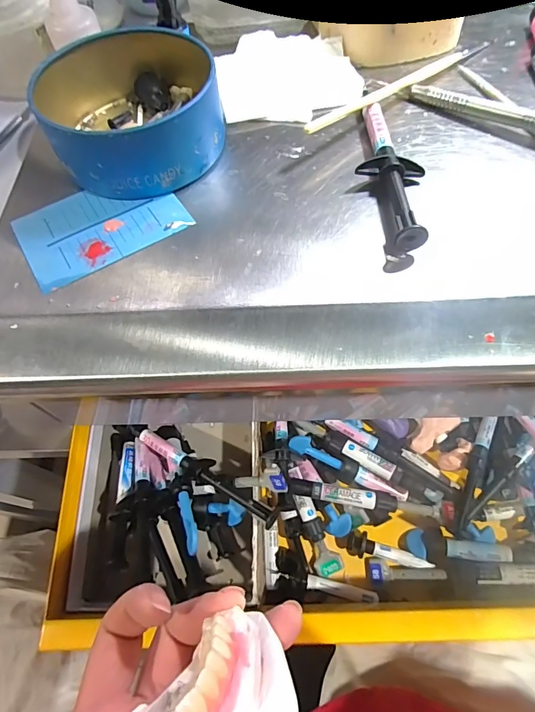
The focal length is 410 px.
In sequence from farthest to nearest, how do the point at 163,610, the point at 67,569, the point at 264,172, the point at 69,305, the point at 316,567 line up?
the point at 316,567 > the point at 67,569 > the point at 264,172 > the point at 69,305 > the point at 163,610

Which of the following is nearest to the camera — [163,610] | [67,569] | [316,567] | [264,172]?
[163,610]

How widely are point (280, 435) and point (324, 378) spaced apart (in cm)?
14.2

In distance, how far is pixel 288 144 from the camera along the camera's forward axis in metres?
0.24

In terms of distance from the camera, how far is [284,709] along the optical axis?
131 millimetres

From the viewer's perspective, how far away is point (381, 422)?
13.06 inches

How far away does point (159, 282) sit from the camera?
7.66 inches

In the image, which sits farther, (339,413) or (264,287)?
(339,413)

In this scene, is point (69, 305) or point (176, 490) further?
point (176, 490)

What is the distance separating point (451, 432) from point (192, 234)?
0.831 ft

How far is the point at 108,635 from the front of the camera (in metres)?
0.18

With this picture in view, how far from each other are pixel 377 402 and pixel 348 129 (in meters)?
0.19

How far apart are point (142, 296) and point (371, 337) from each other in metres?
0.11

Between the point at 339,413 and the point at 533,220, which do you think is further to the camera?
the point at 339,413

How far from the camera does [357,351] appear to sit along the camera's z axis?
182 mm

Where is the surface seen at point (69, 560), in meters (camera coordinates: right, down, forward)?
(-0.134, 0.138, 0.275)

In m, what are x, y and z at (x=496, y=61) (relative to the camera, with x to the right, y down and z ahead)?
(0.151, -0.195, 0.270)

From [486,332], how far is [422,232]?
0.175ft

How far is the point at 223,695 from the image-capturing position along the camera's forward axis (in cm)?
12.0

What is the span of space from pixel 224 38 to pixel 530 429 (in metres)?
0.36

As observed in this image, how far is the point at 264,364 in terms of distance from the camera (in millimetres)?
182

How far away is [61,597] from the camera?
0.864 feet

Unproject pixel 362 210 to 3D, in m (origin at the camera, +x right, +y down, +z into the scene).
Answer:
(0.049, -0.076, 0.212)
